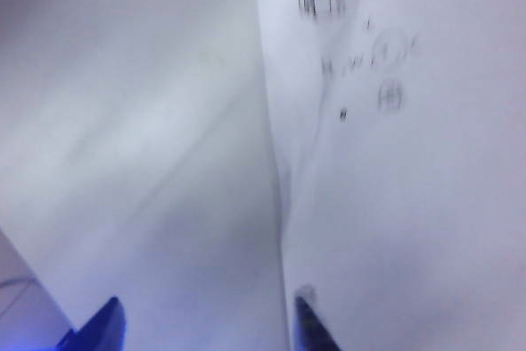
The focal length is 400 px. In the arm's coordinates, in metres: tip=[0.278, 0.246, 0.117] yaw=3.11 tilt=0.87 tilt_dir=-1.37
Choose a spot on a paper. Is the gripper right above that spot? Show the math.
Paper: at (419, 155)
Going straight down, the gripper lands at: (282, 284)
Offset right in the picture ≈ 0.063 m
Offset up in the picture ≈ 0.057 m
Picture right, in the arm's axes = (cos(yaw), sin(yaw)) = (cos(3.11), sin(3.11)) = (-1.000, 0.032)
Picture up, in the arm's axes = (-sin(yaw), cos(yaw)) = (-0.032, -1.000)
Move = offset right · picture right + offset up · picture up = 0.063 · (-1.000, 0.032) + 0.057 · (-0.032, -1.000) = (-0.065, -0.055) m
Goal = tip + move = (0.278, 0.246) + (-0.065, -0.055) = (0.213, 0.191) m
Distance to move = √((-0.065)² + (-0.055)²) = 0.085 m
Lined up (within 0.02 m)? 0.085 ≥ 0.02, so no
